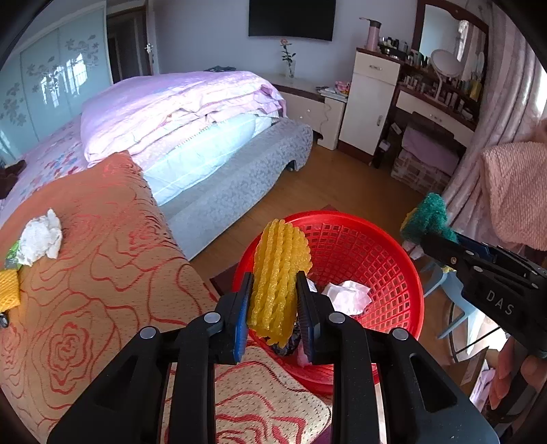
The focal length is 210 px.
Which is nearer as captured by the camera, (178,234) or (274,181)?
(178,234)

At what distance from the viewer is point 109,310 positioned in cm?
11.7

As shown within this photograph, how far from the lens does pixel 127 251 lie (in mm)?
152

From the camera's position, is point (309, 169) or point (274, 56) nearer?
point (309, 169)

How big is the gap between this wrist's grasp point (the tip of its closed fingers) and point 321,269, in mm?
200

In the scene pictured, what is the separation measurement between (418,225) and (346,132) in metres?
1.390

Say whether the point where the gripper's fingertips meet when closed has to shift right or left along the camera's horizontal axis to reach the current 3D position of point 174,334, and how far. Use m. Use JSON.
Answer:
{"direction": "left", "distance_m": 0.039}

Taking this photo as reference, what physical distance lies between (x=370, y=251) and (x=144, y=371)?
27.2 cm

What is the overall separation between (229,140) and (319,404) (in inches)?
32.55

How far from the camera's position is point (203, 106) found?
62.5 cm

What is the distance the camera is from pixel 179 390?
4.1 cm

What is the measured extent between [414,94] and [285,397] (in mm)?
1354

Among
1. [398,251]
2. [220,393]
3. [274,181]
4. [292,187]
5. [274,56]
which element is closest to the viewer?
[220,393]

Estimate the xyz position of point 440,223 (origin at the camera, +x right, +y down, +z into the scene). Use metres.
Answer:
(0.138, -0.004, 0.134)

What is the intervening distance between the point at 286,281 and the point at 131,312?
117 millimetres

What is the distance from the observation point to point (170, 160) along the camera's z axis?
608 mm

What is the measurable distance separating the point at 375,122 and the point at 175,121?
115.3cm

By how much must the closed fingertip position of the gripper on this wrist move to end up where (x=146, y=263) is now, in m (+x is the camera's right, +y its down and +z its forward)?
(-0.102, -0.006, 0.016)

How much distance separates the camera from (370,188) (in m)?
1.173

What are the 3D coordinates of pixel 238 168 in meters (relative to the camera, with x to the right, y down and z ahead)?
(-0.138, -0.232, 0.798)

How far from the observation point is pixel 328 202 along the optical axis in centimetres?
107.2

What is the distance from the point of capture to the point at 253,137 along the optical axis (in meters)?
0.888

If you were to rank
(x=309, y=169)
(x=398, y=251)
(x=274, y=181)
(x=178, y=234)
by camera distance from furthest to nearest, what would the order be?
(x=309, y=169)
(x=274, y=181)
(x=178, y=234)
(x=398, y=251)

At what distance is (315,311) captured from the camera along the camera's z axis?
0.261 ft

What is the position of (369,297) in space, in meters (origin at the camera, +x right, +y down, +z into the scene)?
(0.140, 0.102, 0.274)

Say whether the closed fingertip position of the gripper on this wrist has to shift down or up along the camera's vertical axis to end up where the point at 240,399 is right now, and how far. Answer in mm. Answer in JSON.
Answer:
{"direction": "down", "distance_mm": 66}
